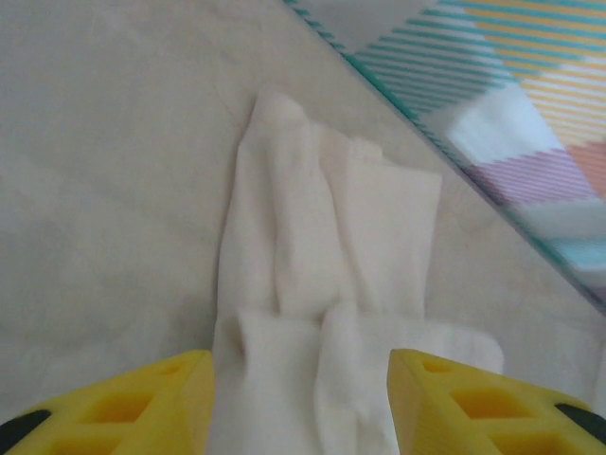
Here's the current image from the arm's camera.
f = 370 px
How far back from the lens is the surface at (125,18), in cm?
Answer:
~19.1 cm
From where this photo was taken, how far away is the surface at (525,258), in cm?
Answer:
~42.9 cm
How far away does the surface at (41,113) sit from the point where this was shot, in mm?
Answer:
~169 mm
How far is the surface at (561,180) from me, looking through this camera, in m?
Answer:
~0.349 m
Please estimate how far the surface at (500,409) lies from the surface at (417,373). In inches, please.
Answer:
~0.6 in
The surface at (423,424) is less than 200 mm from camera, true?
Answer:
yes
